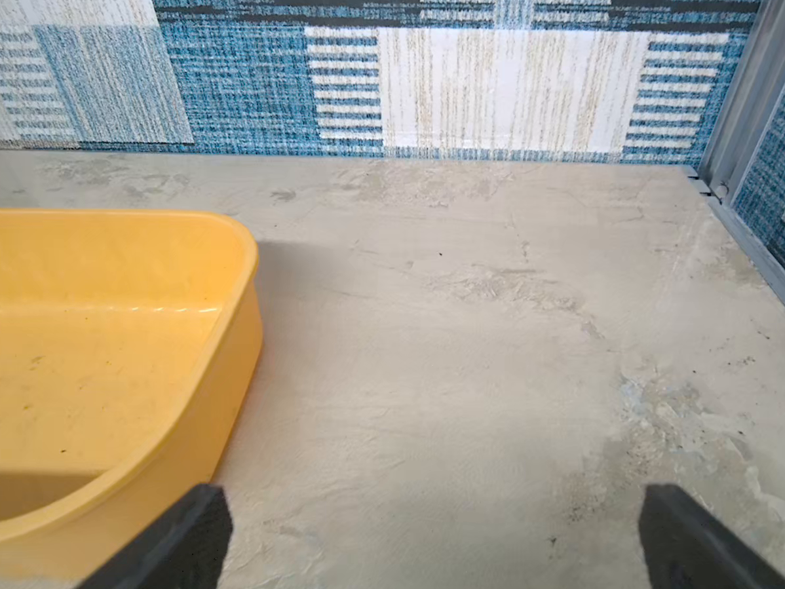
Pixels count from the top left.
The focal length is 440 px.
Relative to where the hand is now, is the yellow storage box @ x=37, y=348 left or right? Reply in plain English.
Left, no doubt.
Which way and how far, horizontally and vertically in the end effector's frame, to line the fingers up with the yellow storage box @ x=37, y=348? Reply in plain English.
You'd move 23.7 centimetres to the left and 7.2 centimetres down.
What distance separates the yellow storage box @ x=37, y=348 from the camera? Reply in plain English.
The depth is 26.2 centimetres.
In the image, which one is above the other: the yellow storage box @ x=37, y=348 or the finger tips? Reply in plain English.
In the image, the yellow storage box @ x=37, y=348 is above the finger tips.
